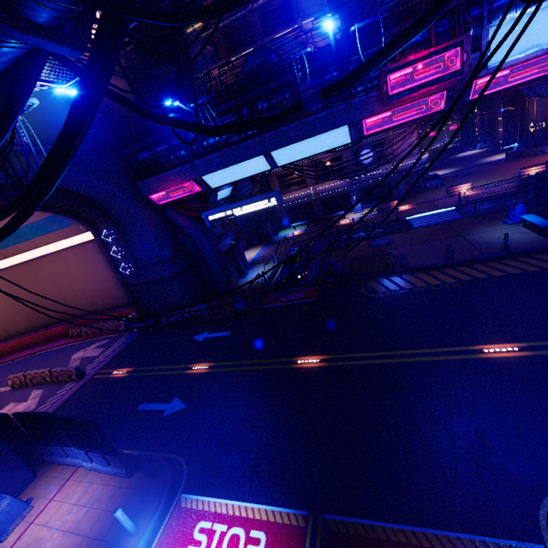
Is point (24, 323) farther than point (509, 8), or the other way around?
point (24, 323)

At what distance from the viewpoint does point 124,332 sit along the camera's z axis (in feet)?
76.0

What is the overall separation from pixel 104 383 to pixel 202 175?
14387 mm

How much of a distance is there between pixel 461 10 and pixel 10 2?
54.3 feet

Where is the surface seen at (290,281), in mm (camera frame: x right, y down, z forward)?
(1359, 592, 22297)

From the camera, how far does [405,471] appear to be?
25.3 ft

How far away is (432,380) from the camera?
396 inches

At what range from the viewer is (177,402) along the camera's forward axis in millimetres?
13242

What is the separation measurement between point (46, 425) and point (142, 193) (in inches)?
579

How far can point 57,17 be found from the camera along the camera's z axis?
2527 mm

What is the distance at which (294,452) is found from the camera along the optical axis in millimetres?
9188

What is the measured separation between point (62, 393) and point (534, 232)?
102 ft

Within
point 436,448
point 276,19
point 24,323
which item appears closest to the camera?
point 436,448

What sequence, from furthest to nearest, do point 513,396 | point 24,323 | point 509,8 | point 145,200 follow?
1. point 24,323
2. point 145,200
3. point 513,396
4. point 509,8

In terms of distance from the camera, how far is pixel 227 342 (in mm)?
16719

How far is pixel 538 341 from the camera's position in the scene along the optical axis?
1022cm

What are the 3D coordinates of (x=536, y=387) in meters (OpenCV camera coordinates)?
(8.34, 3.61, 8.71)

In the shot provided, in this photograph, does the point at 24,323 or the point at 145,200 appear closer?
the point at 145,200

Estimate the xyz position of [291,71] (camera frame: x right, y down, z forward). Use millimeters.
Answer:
(893, -10306, 13945)

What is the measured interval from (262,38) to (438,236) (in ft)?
103

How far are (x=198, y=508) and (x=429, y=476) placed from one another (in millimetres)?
6895

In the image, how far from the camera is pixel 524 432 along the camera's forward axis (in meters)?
7.69
